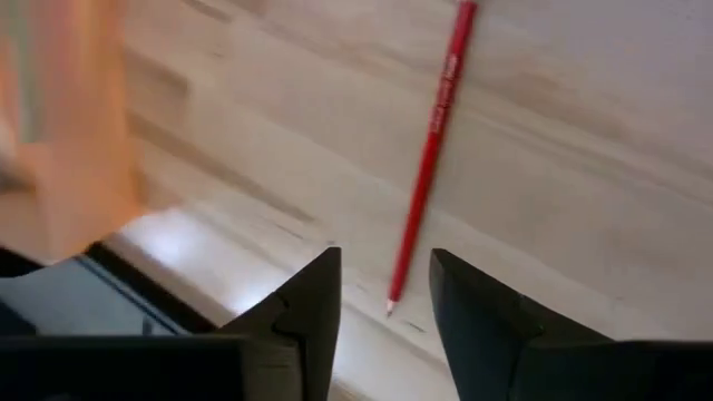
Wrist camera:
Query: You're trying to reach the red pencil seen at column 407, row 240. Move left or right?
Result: Right
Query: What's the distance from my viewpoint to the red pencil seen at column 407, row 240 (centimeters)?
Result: 20 cm
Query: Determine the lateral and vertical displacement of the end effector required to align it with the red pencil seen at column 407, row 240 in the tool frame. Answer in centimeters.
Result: Right: 2 cm / down: 3 cm
